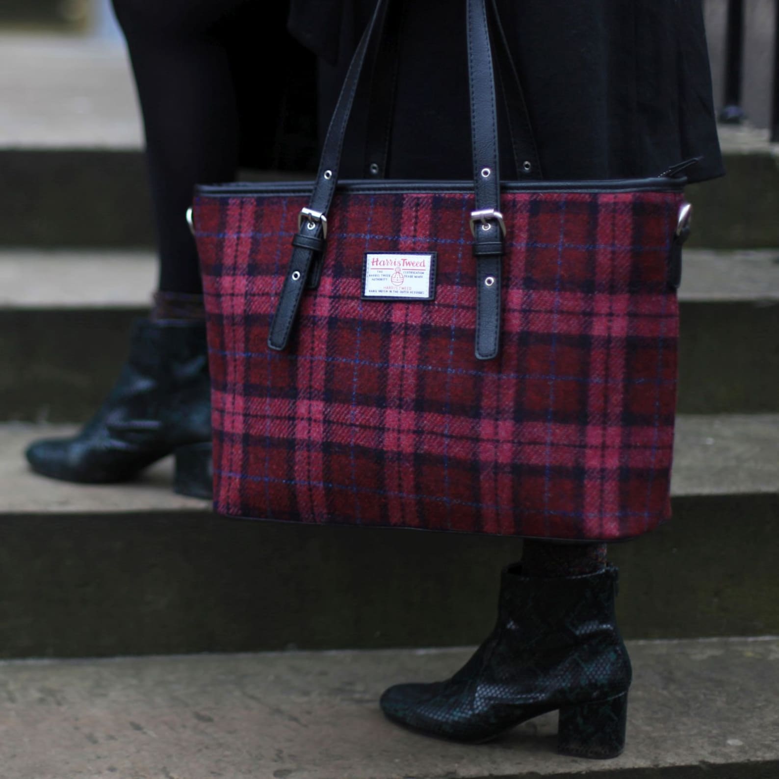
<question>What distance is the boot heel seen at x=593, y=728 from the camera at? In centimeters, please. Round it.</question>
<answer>Somewhere near 157 cm.</answer>
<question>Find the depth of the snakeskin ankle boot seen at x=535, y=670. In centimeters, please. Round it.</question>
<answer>Around 155 cm.</answer>
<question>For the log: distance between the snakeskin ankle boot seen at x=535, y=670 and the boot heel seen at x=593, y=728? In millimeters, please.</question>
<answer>Just about 82 mm.</answer>
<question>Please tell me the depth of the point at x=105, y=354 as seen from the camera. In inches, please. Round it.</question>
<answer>82 in.</answer>
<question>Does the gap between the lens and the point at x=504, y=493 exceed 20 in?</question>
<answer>Yes.</answer>
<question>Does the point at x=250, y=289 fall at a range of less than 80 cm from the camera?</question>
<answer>No.</answer>
